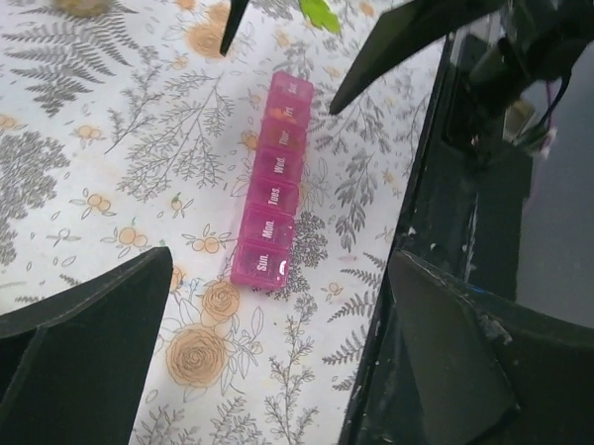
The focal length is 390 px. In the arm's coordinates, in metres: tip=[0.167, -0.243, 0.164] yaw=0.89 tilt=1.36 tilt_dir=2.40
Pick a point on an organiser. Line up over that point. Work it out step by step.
Organiser: pixel (266, 231)
Where the gripper would land: (224, 327)
Error right in the picture ≈ 0.023 m
Error up in the picture ≈ 0.065 m
Picture right, in the arm's axes = (cos(yaw), sin(yaw)) = (cos(0.89), sin(0.89)) = (0.629, 0.777)
Picture up, in the arm's axes = (-sin(yaw), cos(yaw)) = (-0.777, 0.629)
Move = error right × picture right + error up × picture up = 0.023 × (0.629, 0.777) + 0.065 × (-0.777, 0.629) = (-0.036, 0.059) m
New position = tip + move = (0.167, -0.243) + (-0.036, 0.059) = (0.131, -0.184) m
Distance to move = √((-0.036)² + 0.059²) = 0.069 m
Lined up to begin with (within 0.02 m)? 0.069 ≥ 0.02, so no
